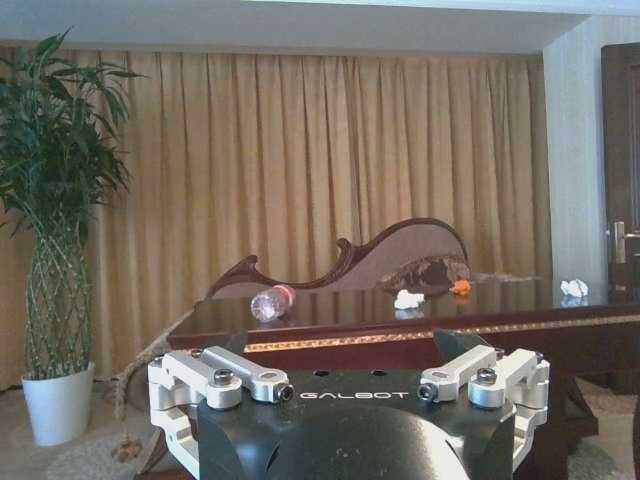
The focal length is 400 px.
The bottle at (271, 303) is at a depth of 2.8 feet.
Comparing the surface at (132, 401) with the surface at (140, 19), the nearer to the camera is the surface at (132, 401).
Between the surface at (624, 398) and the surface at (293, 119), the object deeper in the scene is the surface at (293, 119).
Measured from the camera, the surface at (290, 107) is 9.6 feet away.
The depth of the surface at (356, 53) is 9.7 feet.
